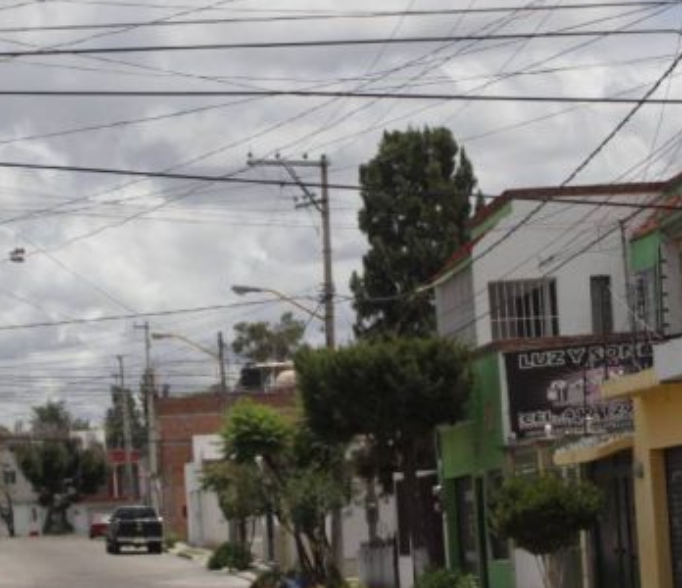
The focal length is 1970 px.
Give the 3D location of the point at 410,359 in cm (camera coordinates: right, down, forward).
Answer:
(133, 125, 3760)

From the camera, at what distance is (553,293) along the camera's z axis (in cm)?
4244

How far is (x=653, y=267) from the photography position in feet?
111

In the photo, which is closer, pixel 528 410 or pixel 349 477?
pixel 528 410

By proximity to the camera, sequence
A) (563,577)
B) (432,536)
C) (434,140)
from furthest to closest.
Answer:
(434,140) > (432,536) > (563,577)

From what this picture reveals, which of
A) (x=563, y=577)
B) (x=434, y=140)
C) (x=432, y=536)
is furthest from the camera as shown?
(x=434, y=140)

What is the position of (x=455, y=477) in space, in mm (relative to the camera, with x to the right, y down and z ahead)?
(2439, 3894, 41732)

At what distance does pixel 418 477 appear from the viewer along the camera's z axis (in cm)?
4398

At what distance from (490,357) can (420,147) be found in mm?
28076

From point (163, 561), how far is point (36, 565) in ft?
18.9

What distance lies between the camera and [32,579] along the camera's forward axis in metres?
61.2

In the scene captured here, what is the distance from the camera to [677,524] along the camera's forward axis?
2817cm

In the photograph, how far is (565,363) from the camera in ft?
120

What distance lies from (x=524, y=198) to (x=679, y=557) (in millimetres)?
14035

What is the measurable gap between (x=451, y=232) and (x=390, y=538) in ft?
60.0

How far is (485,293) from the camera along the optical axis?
4329 centimetres

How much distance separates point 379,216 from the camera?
65.1 meters

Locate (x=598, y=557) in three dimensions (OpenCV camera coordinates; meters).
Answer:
(4.27, 4.36, 32.39)

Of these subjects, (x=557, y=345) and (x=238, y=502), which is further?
(x=238, y=502)

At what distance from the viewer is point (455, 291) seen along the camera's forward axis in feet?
151

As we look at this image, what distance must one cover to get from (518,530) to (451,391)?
34.6 ft

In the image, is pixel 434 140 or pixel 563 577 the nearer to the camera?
pixel 563 577

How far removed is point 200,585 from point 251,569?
247 inches
